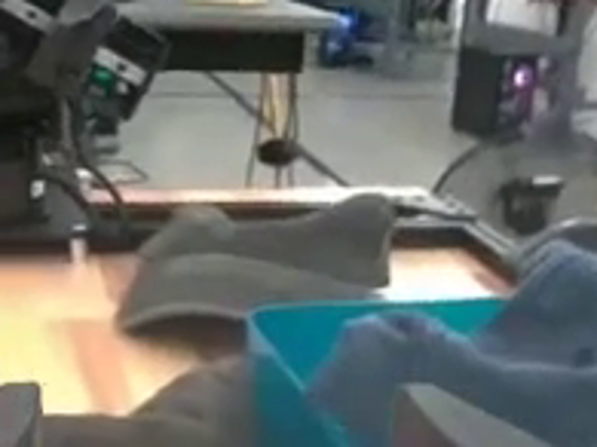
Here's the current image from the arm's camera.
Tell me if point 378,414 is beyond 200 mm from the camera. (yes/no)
yes

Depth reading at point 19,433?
86 mm, roughly.

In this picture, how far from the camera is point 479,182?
Roughly 3458 mm.

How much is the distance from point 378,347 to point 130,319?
Close to 251 mm.

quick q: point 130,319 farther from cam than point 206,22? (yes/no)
no

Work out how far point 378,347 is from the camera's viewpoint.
Point 378,347 sits about 398 mm away.

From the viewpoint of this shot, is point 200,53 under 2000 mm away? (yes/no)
yes

